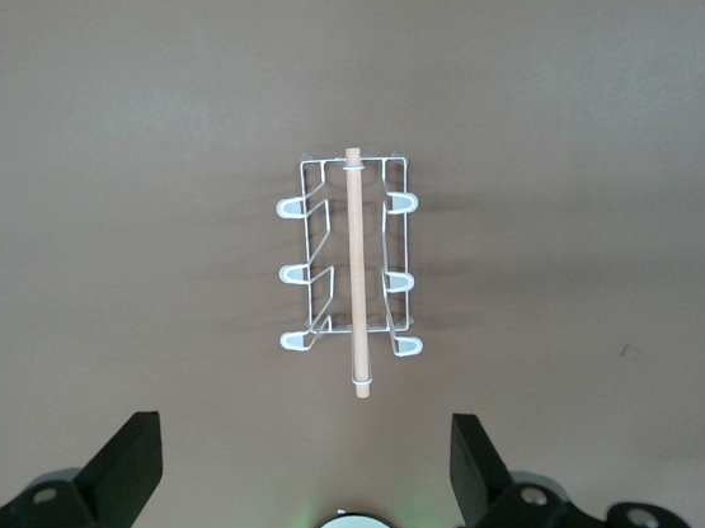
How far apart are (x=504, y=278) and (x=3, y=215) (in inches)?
26.80

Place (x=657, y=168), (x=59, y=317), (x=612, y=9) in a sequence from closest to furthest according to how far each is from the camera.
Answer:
(x=612, y=9), (x=657, y=168), (x=59, y=317)

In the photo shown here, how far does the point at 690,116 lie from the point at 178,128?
0.640 metres

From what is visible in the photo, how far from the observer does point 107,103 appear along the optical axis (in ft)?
2.012

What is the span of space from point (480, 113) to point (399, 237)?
185 mm

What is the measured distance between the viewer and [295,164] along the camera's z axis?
2.065 feet

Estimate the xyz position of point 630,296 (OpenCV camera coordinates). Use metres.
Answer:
(0.371, 0.043, 0.665)

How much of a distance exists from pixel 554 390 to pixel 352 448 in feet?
0.977

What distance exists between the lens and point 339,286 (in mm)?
664

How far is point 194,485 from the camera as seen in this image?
2.411 feet

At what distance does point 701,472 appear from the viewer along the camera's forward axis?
72.2 centimetres

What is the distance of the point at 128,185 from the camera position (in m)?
0.636

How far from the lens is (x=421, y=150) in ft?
2.049

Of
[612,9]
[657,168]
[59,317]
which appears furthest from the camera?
[59,317]

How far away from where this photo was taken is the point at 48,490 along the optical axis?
0.353 feet

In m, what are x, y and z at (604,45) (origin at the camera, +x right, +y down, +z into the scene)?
(0.303, -0.265, 0.596)

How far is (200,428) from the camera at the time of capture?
71.3 centimetres

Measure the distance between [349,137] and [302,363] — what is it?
12.37 inches

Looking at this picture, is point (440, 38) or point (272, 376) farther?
point (272, 376)

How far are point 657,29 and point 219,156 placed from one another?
556 millimetres

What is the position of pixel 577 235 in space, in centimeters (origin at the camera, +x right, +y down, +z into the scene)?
(29.2, -3.7, 64.7)

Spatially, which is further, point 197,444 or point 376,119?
point 197,444

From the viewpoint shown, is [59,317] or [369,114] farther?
[59,317]
